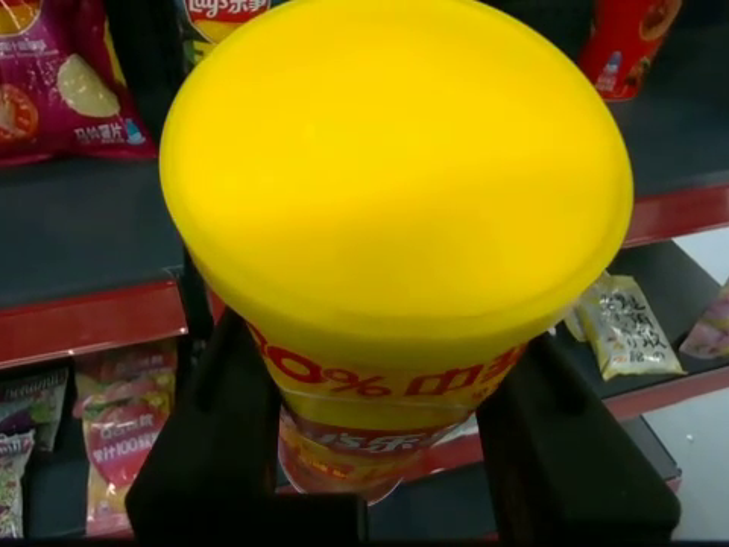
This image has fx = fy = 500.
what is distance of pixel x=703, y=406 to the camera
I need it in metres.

The depth is 1.389 metres.

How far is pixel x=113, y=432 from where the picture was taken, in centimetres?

The camera is 62.2 centimetres from pixel x=113, y=432.

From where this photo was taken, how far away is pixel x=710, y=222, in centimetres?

Approximately 43.3 centimetres.

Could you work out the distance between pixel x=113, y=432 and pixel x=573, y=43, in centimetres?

Roughly 76.0 centimetres in a straight line.

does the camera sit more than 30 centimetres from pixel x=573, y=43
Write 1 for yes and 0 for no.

1

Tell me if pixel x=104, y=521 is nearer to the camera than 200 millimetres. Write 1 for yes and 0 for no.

0

